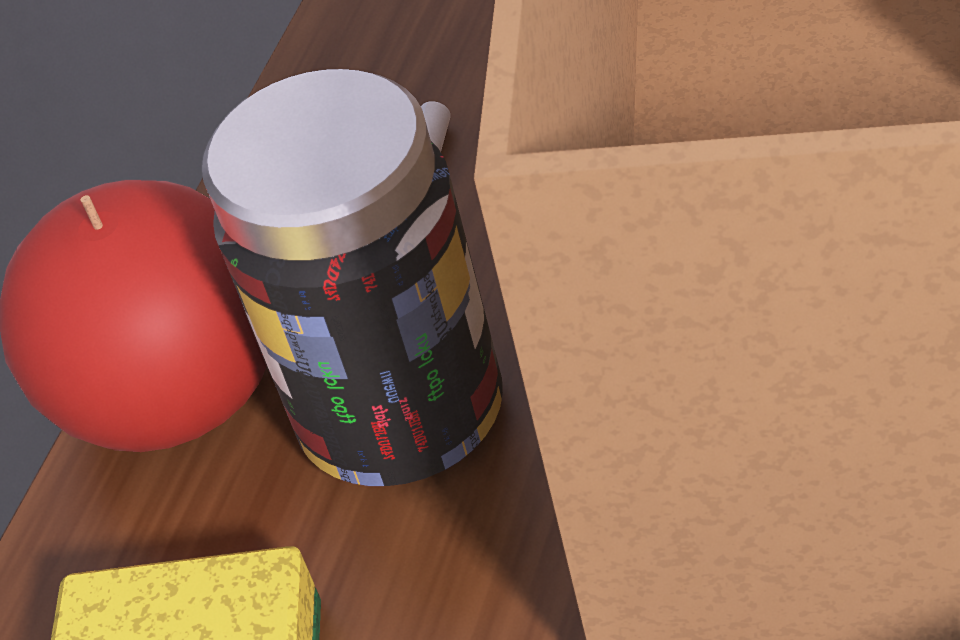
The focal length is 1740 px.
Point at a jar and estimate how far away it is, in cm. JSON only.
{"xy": [355, 274], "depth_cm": 41.2}
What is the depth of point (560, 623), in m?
0.439
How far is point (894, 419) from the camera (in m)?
0.342
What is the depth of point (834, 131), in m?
0.295
